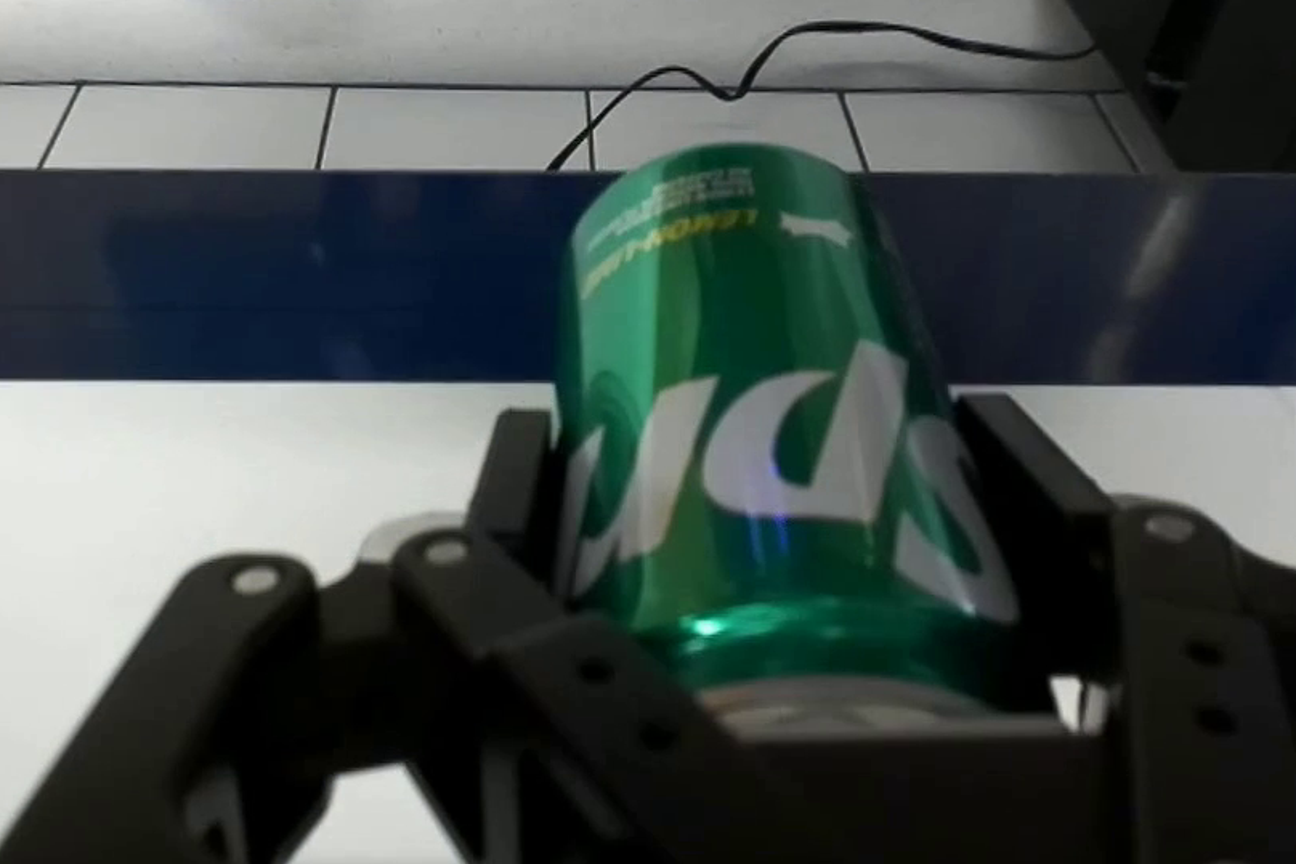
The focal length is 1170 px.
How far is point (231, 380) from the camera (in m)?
0.24
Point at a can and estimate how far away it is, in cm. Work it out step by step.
Location: (733, 287)
Endpoints: (560, 423), (950, 423)
Size in pixels = 950 - 560 = 390 px
Actual size: about 4.9 cm
Distance = focal length * actual size / size in pixels = 1170 * 4.9 / 390 = 14.7 cm
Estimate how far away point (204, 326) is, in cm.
25.0
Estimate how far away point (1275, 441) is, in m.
0.25
